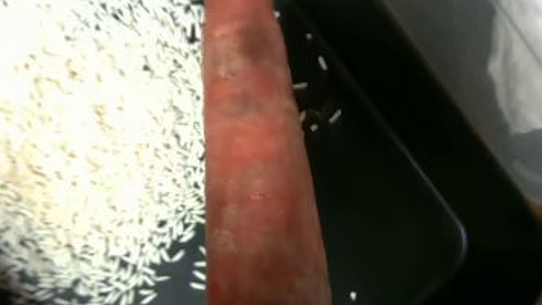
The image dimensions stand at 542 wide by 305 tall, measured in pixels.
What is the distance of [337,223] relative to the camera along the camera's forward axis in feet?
0.699

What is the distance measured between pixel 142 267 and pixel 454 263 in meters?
0.137

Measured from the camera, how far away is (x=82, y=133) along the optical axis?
7.63 inches

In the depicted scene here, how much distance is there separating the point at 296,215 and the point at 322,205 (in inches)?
4.60

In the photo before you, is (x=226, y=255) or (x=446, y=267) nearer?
(x=226, y=255)

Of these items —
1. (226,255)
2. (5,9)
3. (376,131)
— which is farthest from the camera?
(376,131)

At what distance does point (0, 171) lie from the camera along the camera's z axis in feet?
0.616

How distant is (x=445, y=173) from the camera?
0.213 metres

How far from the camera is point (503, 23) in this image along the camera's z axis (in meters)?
0.214

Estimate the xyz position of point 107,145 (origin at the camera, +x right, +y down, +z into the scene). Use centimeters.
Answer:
(-6.5, -0.3, 19.6)

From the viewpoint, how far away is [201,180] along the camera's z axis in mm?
202

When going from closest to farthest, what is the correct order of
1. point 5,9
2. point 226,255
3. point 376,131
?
point 226,255 → point 5,9 → point 376,131

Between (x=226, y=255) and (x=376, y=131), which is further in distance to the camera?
(x=376, y=131)

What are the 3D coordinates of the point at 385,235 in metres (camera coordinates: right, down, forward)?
(0.050, 0.036, 0.217)

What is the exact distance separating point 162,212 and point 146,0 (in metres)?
0.086

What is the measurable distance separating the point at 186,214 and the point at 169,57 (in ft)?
0.210

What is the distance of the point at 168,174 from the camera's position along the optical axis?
200 mm

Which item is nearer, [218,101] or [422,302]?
[218,101]

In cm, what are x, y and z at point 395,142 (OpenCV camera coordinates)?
(5.4, -0.4, 21.9)

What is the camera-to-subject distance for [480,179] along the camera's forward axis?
0.661ft

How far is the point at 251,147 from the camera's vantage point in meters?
0.102

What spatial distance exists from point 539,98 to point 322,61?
0.091 metres
